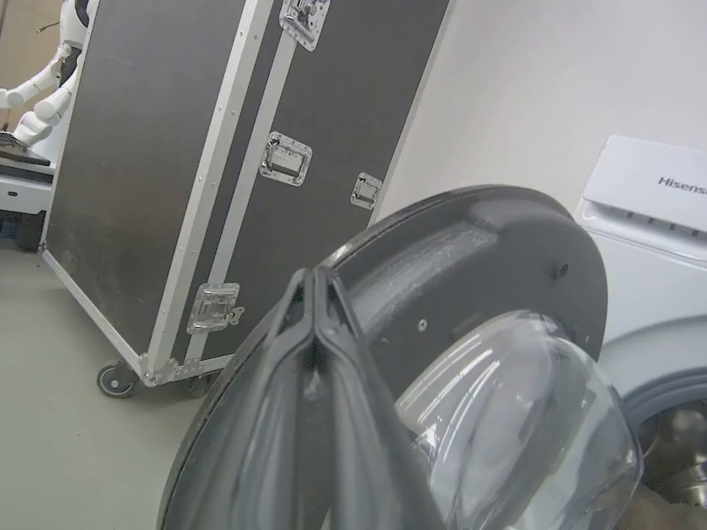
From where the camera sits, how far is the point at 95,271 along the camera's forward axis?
941 millimetres

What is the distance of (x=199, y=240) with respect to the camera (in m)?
0.735

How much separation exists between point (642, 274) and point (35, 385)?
1286 mm

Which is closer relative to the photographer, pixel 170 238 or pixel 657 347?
pixel 657 347

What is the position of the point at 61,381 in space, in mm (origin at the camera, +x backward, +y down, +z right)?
(-883, 315, -780)

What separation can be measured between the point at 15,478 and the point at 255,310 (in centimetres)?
57.8

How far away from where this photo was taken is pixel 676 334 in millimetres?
478

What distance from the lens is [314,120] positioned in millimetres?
859

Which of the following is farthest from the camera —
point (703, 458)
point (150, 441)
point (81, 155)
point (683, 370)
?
point (81, 155)

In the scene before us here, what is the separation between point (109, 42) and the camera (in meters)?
0.977

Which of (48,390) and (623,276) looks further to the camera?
(48,390)

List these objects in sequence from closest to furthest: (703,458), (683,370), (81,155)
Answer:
1. (683,370)
2. (703,458)
3. (81,155)

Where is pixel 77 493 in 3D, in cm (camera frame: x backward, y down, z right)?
(-63.3, 44.3, -52.9)

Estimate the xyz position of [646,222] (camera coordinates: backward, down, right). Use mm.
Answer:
(-527, -60, 411)

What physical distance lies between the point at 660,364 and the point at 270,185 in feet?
2.451

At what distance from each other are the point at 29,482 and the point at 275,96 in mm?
914

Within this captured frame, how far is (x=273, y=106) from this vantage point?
0.764 m

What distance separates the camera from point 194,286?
29.87 inches

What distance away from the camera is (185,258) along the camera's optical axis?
72.5 cm

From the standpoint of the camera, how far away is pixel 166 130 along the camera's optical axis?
0.789m

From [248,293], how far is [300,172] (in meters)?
0.331

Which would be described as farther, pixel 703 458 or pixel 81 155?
pixel 81 155

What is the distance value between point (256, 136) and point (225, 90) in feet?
0.362
